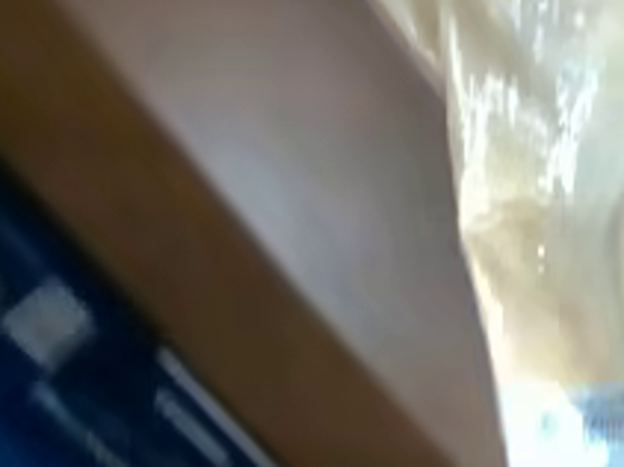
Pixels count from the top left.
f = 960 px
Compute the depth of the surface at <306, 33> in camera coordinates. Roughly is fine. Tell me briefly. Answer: Around 22 centimeters.
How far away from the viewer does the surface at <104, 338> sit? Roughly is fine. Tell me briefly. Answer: Roughly 27 centimeters.
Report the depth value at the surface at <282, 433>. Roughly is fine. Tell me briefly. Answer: 28 centimeters, roughly.
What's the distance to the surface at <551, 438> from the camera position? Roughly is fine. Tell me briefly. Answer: Looks like 17 centimeters.
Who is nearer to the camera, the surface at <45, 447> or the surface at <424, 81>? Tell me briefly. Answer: The surface at <424, 81>, I think.
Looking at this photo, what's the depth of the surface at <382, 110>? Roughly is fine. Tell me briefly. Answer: I'd estimate 22 centimeters.
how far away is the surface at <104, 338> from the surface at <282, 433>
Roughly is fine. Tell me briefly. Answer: Roughly 5 centimeters in a straight line.
